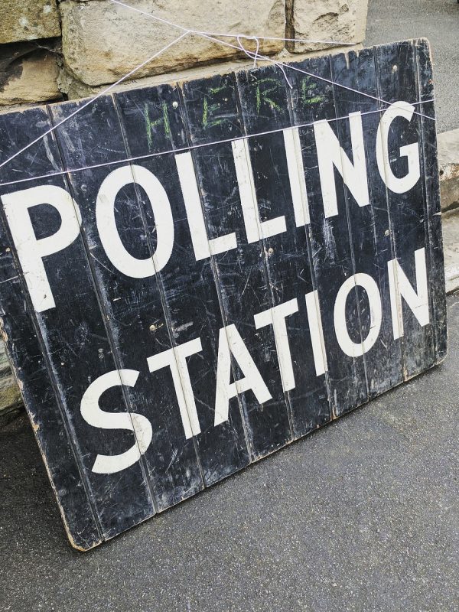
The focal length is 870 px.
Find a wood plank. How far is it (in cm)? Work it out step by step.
Location: (131, 295)
Endpoints: (76, 102), (180, 500)
Span in pixels = √((180 − 76)² + (500 − 102)²) = 411 px
Real span ≈ 60.8 cm
Depth = focal length × real span / span in pixels = 870 × 60.8 / 411 = 128.7 cm
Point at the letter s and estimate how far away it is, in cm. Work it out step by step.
Location: (115, 421)
Endpoints: (106, 373), (125, 469)
Span in pixels = √((125 − 106)² + (469 − 373)²) = 98 px
Real span ≈ 14.6 cm
Depth = focal length × real span / span in pixels = 870 × 14.6 / 98 = 129.6 cm
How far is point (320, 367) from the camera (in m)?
1.487
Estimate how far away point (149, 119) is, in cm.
125.3
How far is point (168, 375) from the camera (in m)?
1.336
